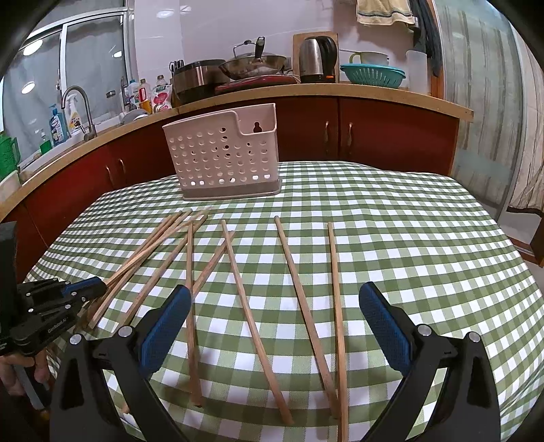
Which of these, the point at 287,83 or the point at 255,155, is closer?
the point at 255,155

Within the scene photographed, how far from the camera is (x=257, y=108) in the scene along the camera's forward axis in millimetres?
303

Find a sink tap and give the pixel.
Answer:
(88, 111)

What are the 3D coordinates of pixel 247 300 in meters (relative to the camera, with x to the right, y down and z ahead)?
(-0.024, 0.063, 0.178)

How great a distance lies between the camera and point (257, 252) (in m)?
0.235

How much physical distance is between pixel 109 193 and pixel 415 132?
0.925m

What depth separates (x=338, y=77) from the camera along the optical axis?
73.6 centimetres

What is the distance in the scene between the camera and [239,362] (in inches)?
5.33

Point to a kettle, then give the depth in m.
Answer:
[318,56], 0.579 m

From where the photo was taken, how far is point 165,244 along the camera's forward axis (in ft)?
0.864

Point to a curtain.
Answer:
(493, 102)

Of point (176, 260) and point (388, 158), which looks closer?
point (176, 260)

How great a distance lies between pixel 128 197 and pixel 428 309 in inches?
24.02

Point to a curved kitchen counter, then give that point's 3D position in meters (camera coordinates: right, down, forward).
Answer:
[306, 92], at (0.096, -0.404, 0.514)

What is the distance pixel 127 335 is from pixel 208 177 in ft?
0.979

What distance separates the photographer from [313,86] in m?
0.493

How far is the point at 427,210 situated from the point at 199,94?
41.59 inches

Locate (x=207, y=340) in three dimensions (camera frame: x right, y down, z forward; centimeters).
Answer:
(-5.6, 9.3, 15.1)

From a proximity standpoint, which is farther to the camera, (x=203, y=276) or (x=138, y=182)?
(x=138, y=182)

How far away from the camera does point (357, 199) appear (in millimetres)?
304

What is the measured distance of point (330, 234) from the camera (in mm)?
241
